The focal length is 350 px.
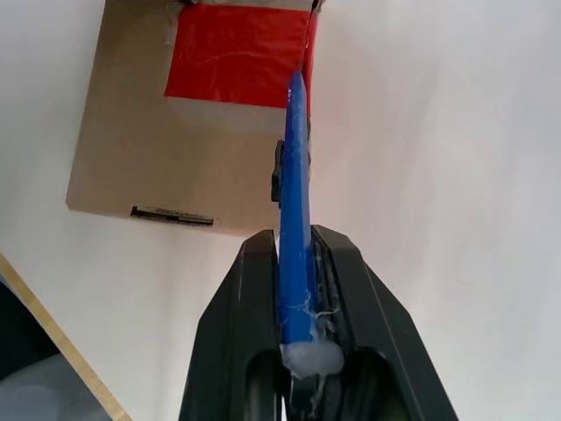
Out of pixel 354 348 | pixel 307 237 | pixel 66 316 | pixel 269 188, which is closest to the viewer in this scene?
pixel 354 348

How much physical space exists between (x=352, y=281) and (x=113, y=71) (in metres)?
0.130

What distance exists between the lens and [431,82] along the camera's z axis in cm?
18.3

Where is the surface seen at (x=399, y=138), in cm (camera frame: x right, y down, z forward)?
(6.5, -3.8, 18.3)

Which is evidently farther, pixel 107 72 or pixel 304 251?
pixel 107 72

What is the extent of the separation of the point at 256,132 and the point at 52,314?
14.9 centimetres

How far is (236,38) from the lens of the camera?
14.0cm

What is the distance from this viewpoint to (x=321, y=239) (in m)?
0.078

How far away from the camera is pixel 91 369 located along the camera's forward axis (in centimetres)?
18.1

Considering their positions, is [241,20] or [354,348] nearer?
[354,348]

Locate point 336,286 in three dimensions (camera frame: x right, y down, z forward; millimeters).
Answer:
(11, 14, 65)

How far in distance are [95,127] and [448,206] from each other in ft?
0.560

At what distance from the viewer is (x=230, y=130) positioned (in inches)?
5.33

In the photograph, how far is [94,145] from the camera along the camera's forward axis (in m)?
0.137

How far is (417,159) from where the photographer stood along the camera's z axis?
182 mm

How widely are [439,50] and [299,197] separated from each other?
0.504ft

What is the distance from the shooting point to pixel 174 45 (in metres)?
0.140

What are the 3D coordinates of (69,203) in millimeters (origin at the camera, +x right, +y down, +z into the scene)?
(-80, -3, 134)

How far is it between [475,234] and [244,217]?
0.125 metres

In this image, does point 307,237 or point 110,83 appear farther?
point 110,83

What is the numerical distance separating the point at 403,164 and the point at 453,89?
0.160 ft

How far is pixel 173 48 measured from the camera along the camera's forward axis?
5.52 inches

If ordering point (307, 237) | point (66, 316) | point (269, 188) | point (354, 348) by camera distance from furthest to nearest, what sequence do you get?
point (66, 316), point (269, 188), point (307, 237), point (354, 348)
